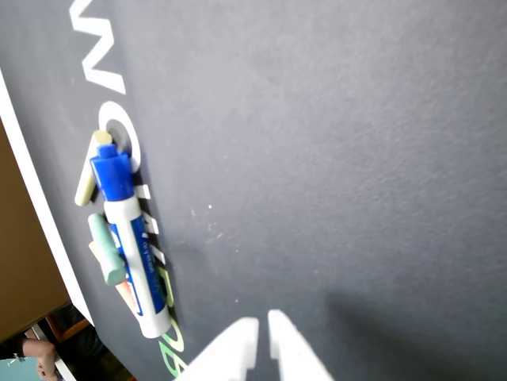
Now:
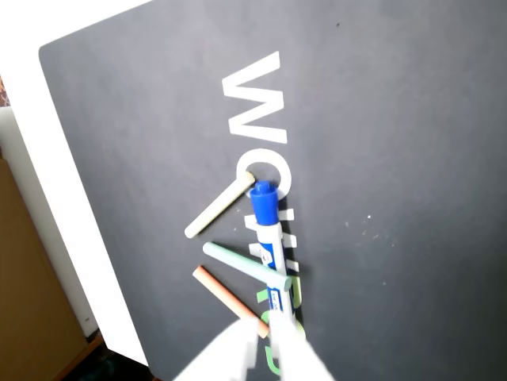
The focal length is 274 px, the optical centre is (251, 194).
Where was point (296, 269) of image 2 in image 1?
[163, 261]
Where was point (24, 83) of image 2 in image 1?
out of view
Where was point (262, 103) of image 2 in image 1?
[99, 38]
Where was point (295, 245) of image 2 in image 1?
[157, 231]
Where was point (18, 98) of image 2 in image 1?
out of view
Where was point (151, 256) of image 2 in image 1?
[71, 220]
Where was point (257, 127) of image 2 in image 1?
[102, 72]
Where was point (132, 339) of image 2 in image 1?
[82, 301]
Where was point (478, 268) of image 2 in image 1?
[335, 313]
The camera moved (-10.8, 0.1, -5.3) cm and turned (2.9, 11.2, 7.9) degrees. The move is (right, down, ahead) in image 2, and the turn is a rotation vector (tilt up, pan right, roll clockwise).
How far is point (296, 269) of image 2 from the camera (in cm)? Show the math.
Same point in image 1: (163, 261)
Lens distortion: small
With the camera's turn undone = (163, 261) rotated by (-2.9, -11.2, -7.9) degrees = (110, 299)
Disparity in x = 110 - 296 = -186 px
Pixels from centre = 110 - 251 = -141 px
Depth = (focal length × move right - pixels from centre × move ahead) / disparity = (274 × (-10.8) - (-141) × (-5.3)) / (-186) = (-2959.2 - 747.3) / (-186) = -3706.5 / (-186) = 19.9 cm
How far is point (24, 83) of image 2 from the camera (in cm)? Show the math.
Same point in image 1: out of view, so can't triangulate
Depth ≈ 25.5 cm
